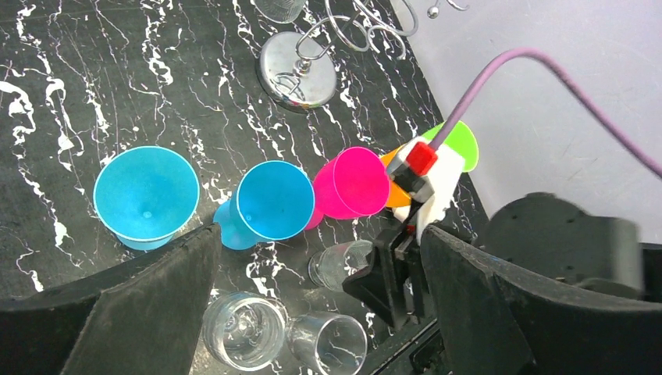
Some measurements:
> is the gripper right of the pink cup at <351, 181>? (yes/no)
no
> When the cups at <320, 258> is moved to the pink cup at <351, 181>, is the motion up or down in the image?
up
